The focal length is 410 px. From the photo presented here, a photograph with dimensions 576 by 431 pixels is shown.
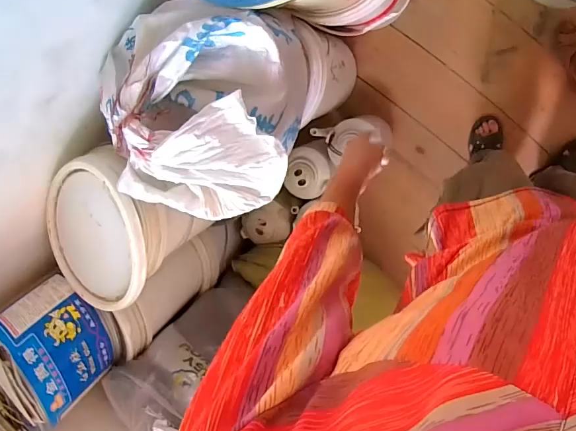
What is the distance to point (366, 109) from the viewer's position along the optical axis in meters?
1.266

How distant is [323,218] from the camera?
0.464 m

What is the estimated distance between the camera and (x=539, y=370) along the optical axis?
0.160 meters

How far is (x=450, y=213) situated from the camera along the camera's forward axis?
455mm

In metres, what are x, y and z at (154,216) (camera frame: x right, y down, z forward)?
(-0.272, -0.007, 0.792)

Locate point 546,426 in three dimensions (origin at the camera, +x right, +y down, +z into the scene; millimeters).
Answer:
(113, 94, 137)

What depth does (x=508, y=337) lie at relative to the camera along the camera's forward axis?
0.580 ft

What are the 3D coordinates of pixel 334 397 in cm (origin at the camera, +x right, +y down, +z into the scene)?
(2.0, 9.0, 18.7)

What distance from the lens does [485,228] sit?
1.313ft

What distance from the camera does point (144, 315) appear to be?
1.000 metres

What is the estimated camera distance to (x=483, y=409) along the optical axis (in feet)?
0.486

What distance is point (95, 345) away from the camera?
2.864 ft
